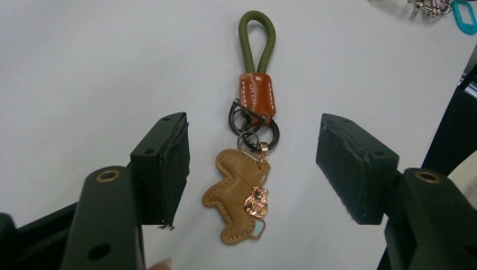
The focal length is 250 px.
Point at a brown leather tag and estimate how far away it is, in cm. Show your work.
Position in the image: (257, 98)
Edge pixels: (240, 99), (273, 99)
Size in the image = 273 - 240 = 33 px
Real size: about 2.5 cm
Depth = focal length * real size / size in the image = 250 * 2.5 / 33 = 18.9 cm
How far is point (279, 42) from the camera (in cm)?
21.2
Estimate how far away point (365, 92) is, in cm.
20.5
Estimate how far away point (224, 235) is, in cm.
14.6
